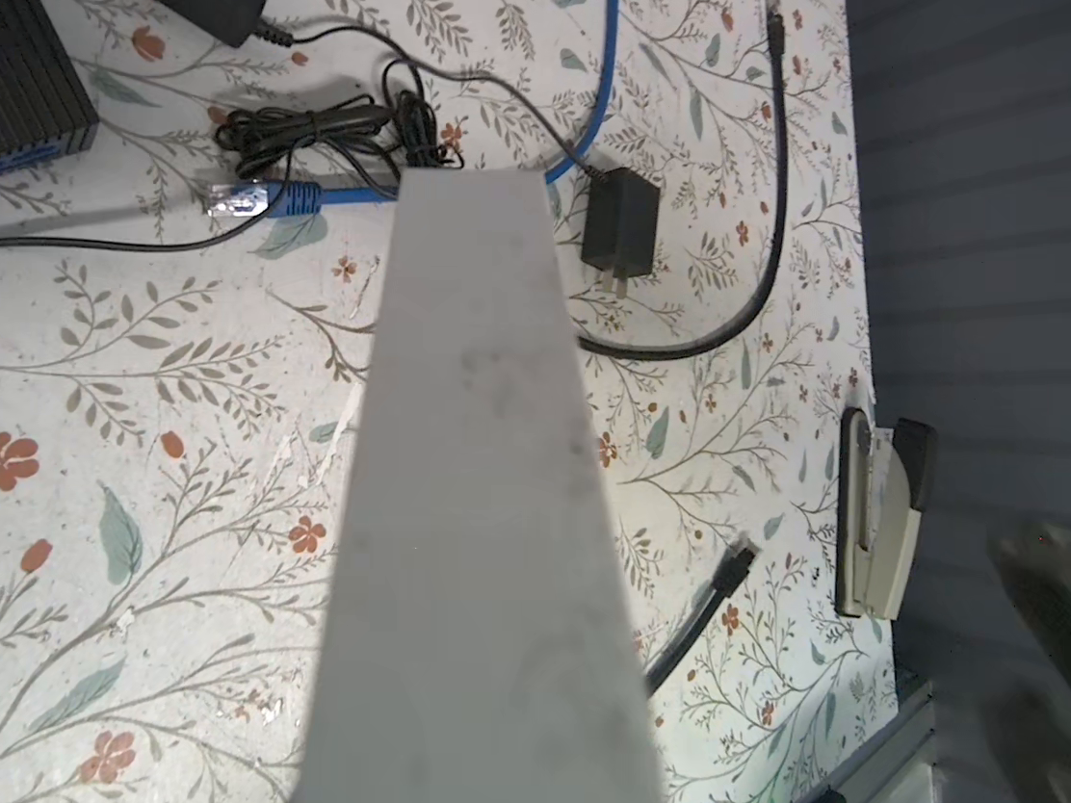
Sweeping your gaze from the left side of the picture, which of the stapler at [881, 489] or the plug at [625, 200] would you notice earlier? Return JSON.
=> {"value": "the plug"}
Going straight to the stapler at [881, 489] from the plug at [625, 200], does the wrist move toward the image's right or left side? Return JSON.
=> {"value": "right"}
